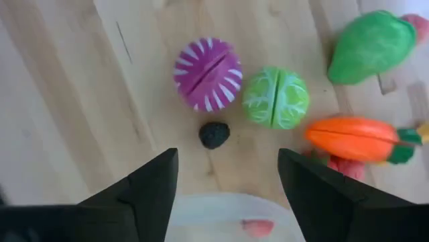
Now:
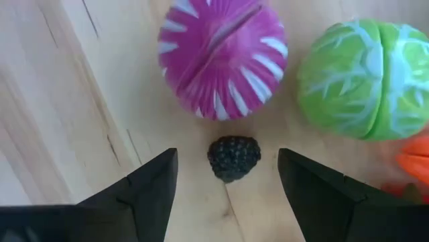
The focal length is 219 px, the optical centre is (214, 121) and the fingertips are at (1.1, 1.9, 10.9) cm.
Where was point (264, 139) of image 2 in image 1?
[232, 124]
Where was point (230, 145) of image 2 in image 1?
[213, 126]
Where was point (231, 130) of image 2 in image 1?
[213, 117]
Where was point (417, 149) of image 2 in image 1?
[313, 127]
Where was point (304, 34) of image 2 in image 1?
[252, 65]
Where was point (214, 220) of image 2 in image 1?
[202, 177]
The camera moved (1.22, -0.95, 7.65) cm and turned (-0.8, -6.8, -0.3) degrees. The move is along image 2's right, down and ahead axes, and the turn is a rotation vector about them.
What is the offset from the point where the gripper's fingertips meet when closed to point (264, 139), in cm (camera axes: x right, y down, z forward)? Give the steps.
Match in image 1: (232, 124)
Lens distortion: small
With the camera's turn undone = (232, 124) rotated by (0.8, 6.8, 0.3) degrees = (259, 121)
Shift in y = 121 − 139 = -18 px
Pixels from centre = 121 − 121 = 0 px
Depth = (focal length × move down − pixels from centre × move ahead) ÷ shift = (219 × (-0.95) − 0 × 7.65) ÷ (-18) = (-208.05 − 0) ÷ (-18) = -208.05 ÷ (-18) = 11.6 cm
Right of the camera = (x − centre x) × depth ÷ focal length = (264 − 214) × 11.6 ÷ 219 = 2.6 cm
Down from the camera = (y − centre y) × depth ÷ focal length = (139 − 121) × 11.6 ÷ 219 = 1.0 cm
Offset = (right, down, depth) − fingertips = (2.6, 1.0, 11.6) − (1.1, 1.9, 10.9) = (1.5, -0.9, 0.7) cm
Between the fingers? maybe
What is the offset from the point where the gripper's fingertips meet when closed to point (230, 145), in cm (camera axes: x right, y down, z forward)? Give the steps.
Match in image 1: (213, 126)
Lens distortion: small
With the camera's turn undone = (213, 126) rotated by (0.8, 6.8, 0.3) degrees = (239, 123)
Shift in y = 123 − 145 = -22 px
Pixels from centre = 123 − 121 = 2 px
Depth = (focal length × move down − pixels from centre × move ahead) ÷ shift = (219 × (-0.95) − 2 × 7.65) ÷ (-22) = (-208.05 − 15.3) ÷ (-22) = -223.35 ÷ (-22) = 10.2 cm
Right of the camera = (x − centre x) × depth ÷ focal length = (230 − 214) × 10.2 ÷ 219 = 0.7 cm
Down from the camera = (y − centre y) × depth ÷ focal length = (145 − 121) × 10.2 ÷ 219 = 1.1 cm
Offset = (right, down, depth) − fingertips = (0.7, 1.1, 10.2) − (1.1, 1.9, 10.9) = (-0.4, -0.8, -0.7) cm
Between the fingers? yes
